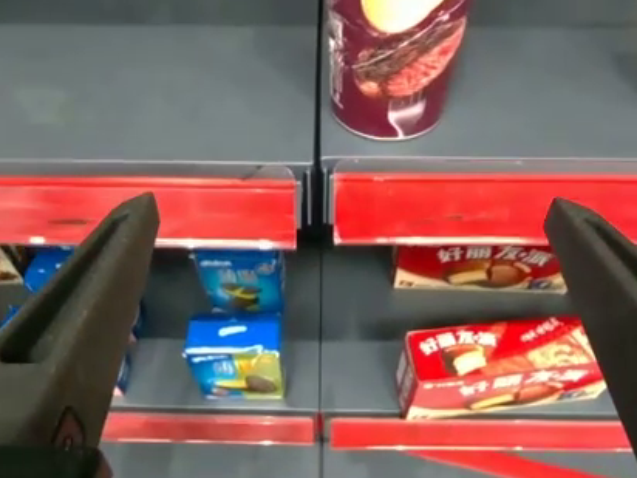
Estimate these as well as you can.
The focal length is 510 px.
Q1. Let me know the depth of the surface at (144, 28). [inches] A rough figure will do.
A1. About 14 inches.

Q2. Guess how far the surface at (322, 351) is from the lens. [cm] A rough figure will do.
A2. It's roughly 61 centimeters from the lens.

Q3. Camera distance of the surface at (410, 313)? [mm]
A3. Its depth is about 637 millimeters.

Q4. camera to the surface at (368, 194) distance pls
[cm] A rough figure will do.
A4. 27 centimeters.

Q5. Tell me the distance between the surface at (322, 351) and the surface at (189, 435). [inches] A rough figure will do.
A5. Just about 7 inches.

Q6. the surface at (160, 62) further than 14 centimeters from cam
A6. yes

